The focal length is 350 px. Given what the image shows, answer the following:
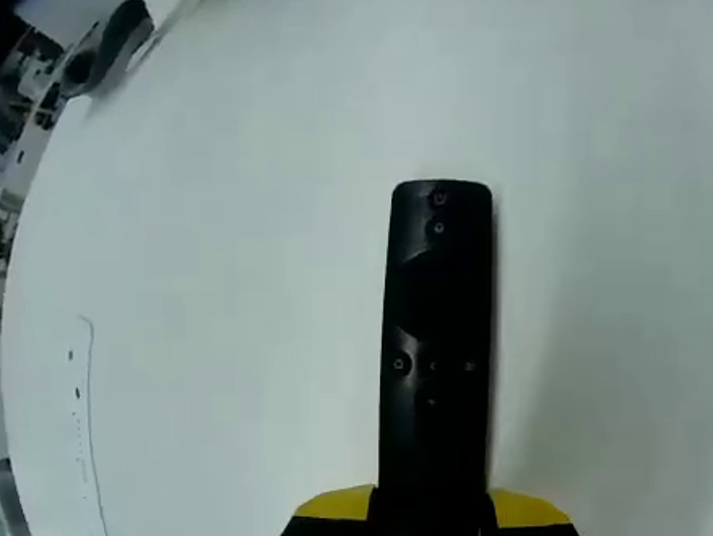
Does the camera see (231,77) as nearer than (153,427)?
No

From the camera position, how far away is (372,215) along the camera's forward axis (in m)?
0.145

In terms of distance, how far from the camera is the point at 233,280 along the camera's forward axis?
164mm

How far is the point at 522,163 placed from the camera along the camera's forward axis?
0.420 ft

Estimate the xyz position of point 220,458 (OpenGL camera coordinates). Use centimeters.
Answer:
(-7.6, -9.2, -14.8)

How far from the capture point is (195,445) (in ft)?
0.507

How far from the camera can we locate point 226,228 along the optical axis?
17.3 cm

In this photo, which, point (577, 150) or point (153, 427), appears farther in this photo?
point (153, 427)

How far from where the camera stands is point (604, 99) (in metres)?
0.121

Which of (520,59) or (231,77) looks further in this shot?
(231,77)

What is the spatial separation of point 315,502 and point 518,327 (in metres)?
0.093

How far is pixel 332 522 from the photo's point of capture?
7.1cm

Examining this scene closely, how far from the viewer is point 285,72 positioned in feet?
0.625

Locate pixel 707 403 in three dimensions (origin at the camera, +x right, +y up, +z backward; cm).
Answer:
(14.2, -5.2, -7.6)

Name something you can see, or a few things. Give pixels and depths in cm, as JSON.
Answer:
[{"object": "white table", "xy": [678, 259], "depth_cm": 9.6}, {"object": "black remote control", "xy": [436, 372], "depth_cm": 10.3}]

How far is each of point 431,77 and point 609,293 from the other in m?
0.132

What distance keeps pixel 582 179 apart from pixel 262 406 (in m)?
0.172

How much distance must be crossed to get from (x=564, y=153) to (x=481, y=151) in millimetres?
37
